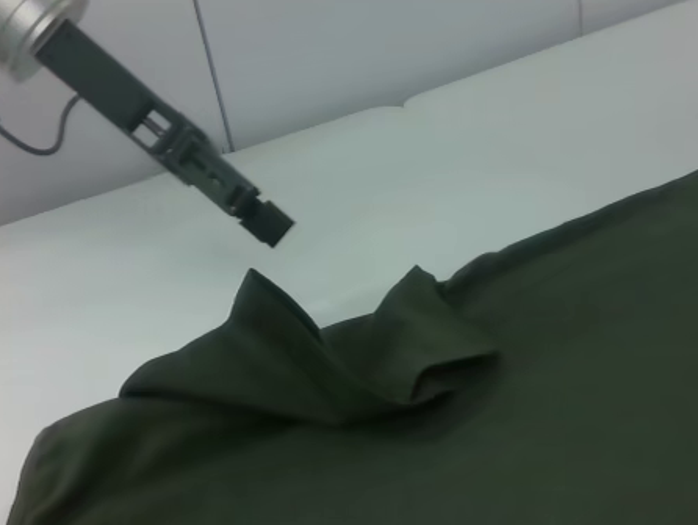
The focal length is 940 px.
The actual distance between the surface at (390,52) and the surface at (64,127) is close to 31.0 cm.
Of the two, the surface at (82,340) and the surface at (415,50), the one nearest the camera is the surface at (82,340).
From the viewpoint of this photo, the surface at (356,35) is 89.0 cm away.
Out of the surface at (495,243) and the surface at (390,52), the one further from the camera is the surface at (390,52).
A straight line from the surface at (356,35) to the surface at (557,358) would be 50.5 cm long.
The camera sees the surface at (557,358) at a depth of 46.7 cm.
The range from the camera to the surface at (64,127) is 81.8 cm.
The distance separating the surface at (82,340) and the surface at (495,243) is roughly 26.6 cm.
